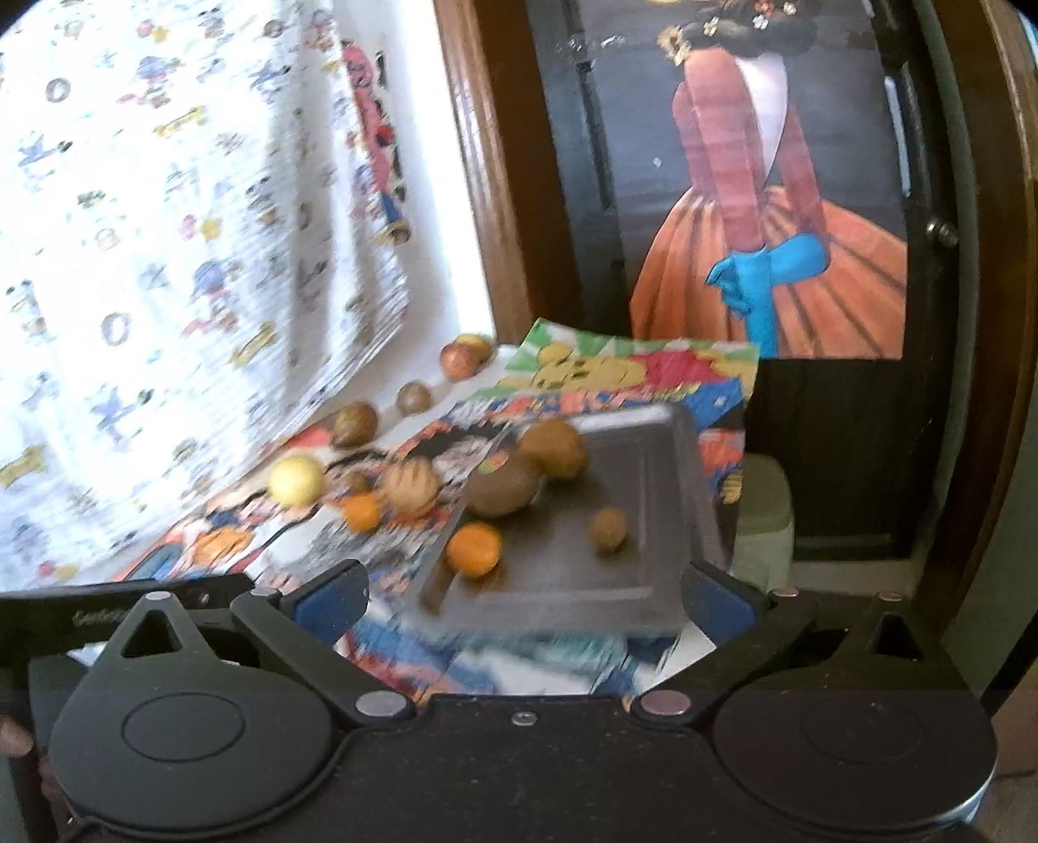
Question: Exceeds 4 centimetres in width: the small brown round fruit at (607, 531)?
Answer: Nope.

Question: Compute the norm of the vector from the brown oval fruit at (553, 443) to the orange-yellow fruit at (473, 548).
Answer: About 12.1 centimetres.

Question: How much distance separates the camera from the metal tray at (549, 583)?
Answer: About 31.2 centimetres.

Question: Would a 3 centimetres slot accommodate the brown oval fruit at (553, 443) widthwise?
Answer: Nope.

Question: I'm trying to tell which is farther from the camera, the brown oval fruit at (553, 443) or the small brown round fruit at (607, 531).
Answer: The brown oval fruit.

